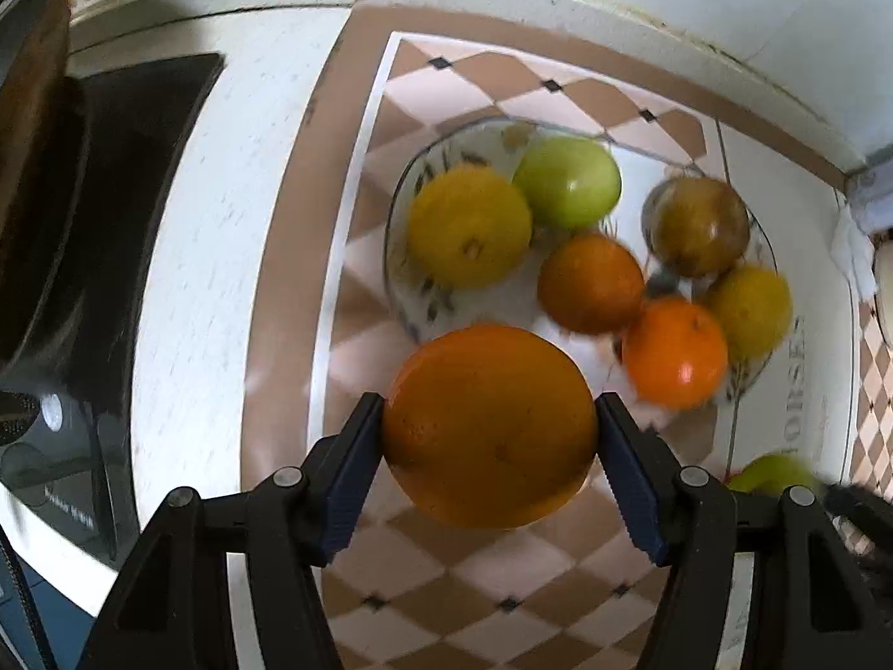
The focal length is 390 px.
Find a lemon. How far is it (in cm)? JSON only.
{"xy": [469, 222], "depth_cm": 15.9}
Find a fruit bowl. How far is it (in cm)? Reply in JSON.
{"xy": [429, 312], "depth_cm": 19.5}
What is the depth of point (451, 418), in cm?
9.1
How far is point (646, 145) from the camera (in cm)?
26.5
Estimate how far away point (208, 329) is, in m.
0.186
